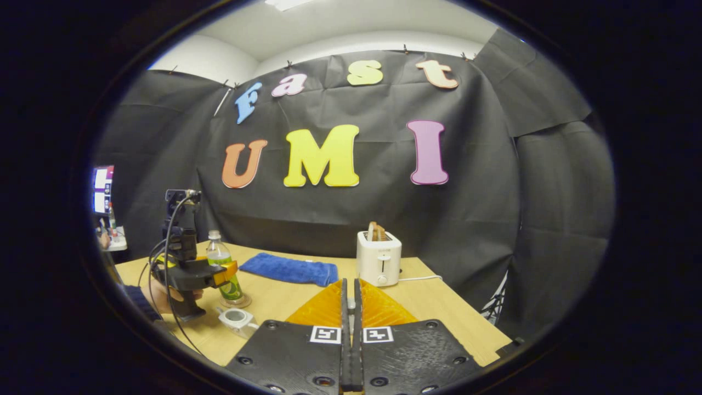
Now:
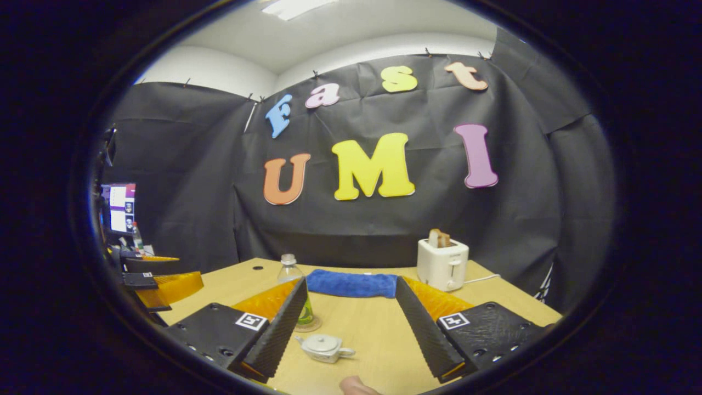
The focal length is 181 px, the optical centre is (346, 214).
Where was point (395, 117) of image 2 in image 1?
[352, 109]
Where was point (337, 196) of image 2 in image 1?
[285, 183]
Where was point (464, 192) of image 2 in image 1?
[411, 188]
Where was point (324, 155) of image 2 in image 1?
[279, 142]
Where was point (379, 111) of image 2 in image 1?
[338, 102]
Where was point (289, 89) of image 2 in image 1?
[261, 77]
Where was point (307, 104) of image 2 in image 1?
[273, 93]
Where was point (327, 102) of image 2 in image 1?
[291, 91]
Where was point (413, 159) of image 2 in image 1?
[362, 151]
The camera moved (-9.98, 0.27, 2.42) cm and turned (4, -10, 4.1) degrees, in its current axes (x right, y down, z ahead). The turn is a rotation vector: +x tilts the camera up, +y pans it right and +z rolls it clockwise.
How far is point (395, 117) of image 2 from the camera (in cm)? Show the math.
Match in image 1: (352, 109)
Lens distortion: too large to triangulate
Depth by eye ≈ 64.5 cm
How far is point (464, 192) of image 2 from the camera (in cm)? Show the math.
Match in image 1: (411, 188)
Lens distortion: too large to triangulate
Depth by eye ≈ 53.9 cm
